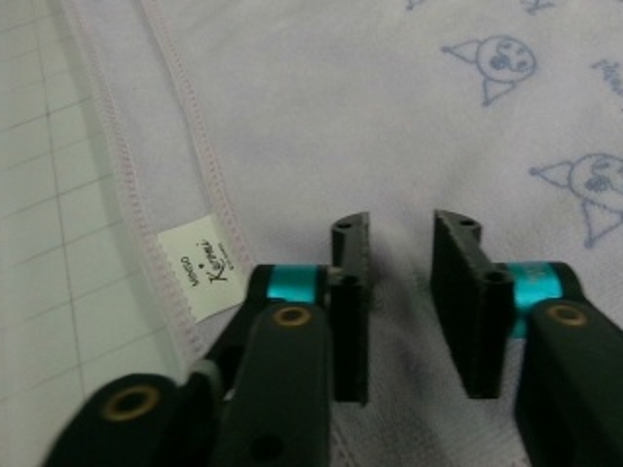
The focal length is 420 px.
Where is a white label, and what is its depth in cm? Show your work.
Position in the image: (201, 265)
Endpoints: (178, 277), (228, 254)
Span in pixels = sqrt((228 - 178)^2 + (277 - 254)^2) = 55 px
Physical span ≈ 1.5 cm
Depth = focal length * physical span / span in pixels = 420 * 1.5 / 55 = 11.5 cm
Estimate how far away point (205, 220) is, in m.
0.131
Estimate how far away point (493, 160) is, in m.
0.130
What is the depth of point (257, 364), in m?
0.059
